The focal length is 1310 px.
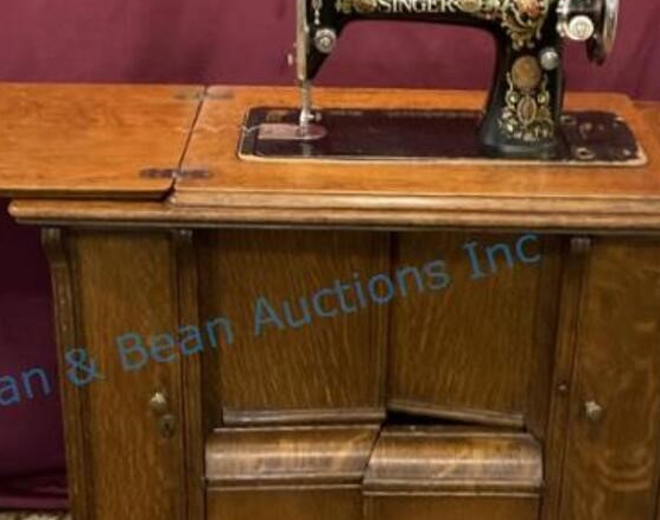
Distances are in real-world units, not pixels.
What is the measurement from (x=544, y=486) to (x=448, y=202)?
0.41m

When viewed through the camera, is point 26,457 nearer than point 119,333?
No

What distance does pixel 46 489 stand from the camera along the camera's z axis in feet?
7.14

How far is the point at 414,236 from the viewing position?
1547 millimetres

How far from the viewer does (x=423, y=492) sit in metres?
1.63

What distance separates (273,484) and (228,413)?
4.2 inches

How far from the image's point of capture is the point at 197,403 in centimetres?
158

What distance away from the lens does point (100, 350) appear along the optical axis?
154cm

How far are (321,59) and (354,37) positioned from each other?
1.07 feet

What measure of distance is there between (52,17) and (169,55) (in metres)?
0.17

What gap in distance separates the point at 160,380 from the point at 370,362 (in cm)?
26

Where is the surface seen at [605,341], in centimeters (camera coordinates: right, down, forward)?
(32, 10, 155)

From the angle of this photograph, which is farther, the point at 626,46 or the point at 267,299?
the point at 626,46

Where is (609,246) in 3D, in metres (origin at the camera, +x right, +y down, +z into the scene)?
(0.31, -0.01, 1.49)

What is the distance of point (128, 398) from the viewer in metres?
1.57

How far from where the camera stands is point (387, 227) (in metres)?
1.45

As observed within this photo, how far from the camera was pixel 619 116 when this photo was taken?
1713 mm

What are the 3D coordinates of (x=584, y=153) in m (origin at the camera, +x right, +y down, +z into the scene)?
(0.30, -0.13, 1.58)

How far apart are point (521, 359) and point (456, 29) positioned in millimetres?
531

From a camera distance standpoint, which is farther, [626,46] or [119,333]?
[626,46]

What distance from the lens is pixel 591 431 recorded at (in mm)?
1600
